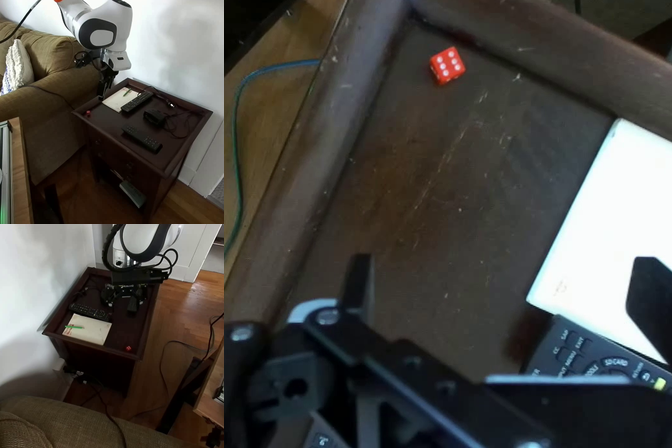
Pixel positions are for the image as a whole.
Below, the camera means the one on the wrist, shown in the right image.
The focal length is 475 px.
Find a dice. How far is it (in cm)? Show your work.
Position in the image: (447, 65)
Endpoints: (432, 73), (460, 59)
Size in the image = sqrt((460 - 432)^2 + (73 - 59)^2) = 31 px
Physical size ≈ 1.8 cm
Depth = focal length * physical size / size in the image = 475 * 1.8 / 31 = 27.6 cm
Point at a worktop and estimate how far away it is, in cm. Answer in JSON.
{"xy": [432, 196], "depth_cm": 29.0}
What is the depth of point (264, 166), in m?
0.93
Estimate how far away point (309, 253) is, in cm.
28.8
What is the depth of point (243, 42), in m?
0.77
